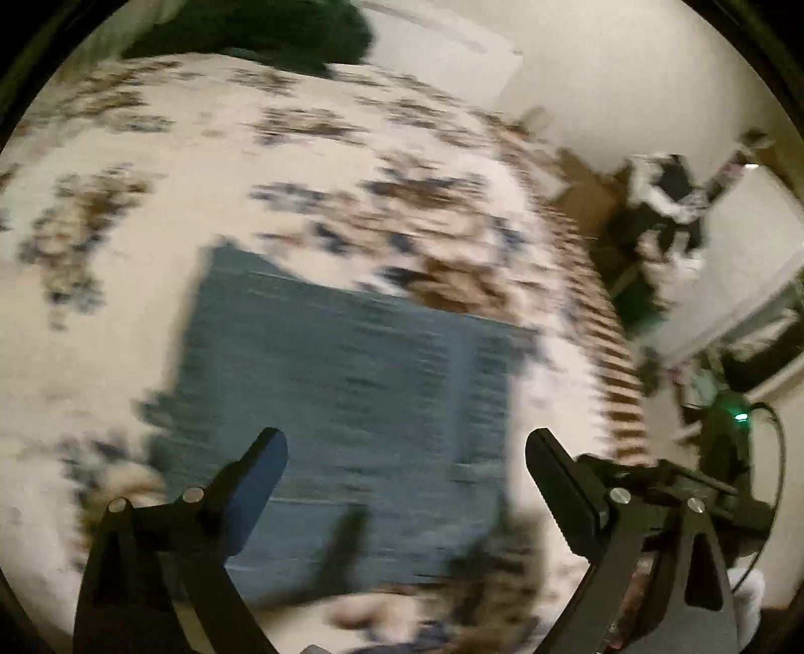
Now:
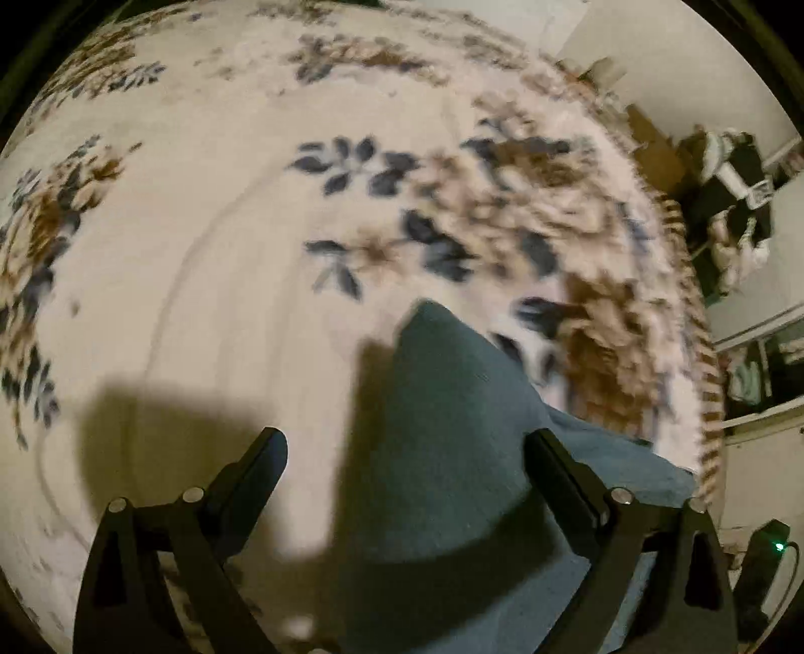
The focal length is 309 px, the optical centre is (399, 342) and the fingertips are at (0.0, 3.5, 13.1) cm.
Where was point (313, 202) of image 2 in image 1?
[260, 214]
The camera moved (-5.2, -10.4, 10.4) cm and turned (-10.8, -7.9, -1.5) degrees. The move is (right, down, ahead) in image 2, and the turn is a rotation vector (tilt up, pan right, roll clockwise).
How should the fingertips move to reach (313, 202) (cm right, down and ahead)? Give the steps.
Match in image 1: (260, 214)
Lens distortion: too large to triangulate
Depth by eye ≈ 15.6 cm
Right of the camera ≈ -4.8 cm
Down from the camera ≈ -7.8 cm
Offset = (right, down, depth) - fingertips = (-4.8, -7.8, 15.6) - (0.0, 3.5, 13.1) = (-4.8, -11.3, 2.5) cm
Would closing now pinch that exact spot? no
